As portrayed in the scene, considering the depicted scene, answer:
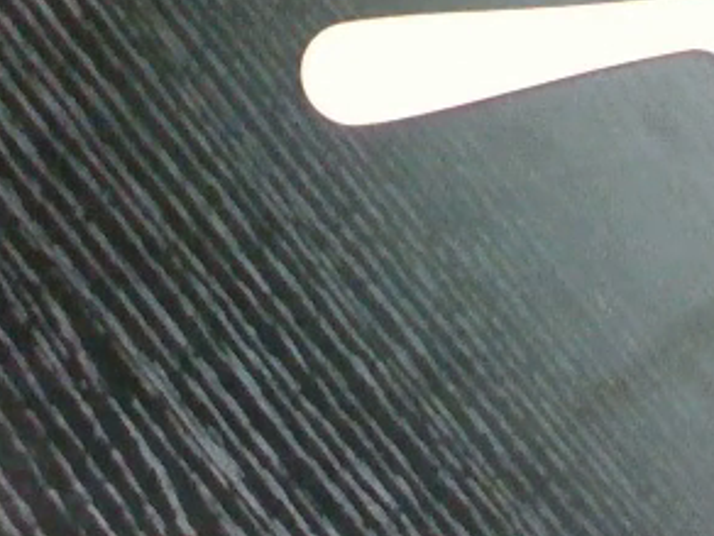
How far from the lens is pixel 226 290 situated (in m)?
0.328

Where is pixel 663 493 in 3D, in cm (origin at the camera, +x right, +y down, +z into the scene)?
(7.0, 5.2, 33.5)

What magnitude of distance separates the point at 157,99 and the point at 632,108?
110mm

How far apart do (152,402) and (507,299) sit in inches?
3.24

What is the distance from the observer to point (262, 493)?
1.059ft

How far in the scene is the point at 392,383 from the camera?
13.01 inches

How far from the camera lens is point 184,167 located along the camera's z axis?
33.1cm

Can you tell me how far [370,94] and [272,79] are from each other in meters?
0.022

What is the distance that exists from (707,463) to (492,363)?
0.183 ft

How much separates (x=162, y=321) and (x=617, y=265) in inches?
4.12

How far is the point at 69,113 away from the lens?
0.329m

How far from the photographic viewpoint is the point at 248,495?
322 mm

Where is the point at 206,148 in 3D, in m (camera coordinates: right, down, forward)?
(-0.033, -0.027, 0.332)

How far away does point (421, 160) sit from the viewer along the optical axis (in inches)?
13.35

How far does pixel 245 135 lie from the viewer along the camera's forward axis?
0.334 meters

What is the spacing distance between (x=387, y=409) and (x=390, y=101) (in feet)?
0.231

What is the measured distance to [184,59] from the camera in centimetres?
33.5

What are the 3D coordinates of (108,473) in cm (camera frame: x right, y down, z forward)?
(-5.2, 4.4, 31.9)
